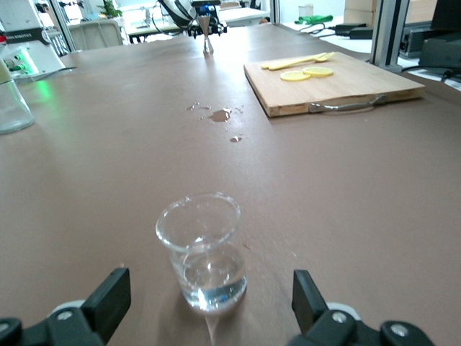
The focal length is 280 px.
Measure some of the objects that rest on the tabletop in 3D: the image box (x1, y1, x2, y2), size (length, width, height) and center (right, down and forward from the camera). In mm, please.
1. clear drinking glass: [156, 192, 247, 314]; [69, 51, 48]; [-18, 49, 184] mm

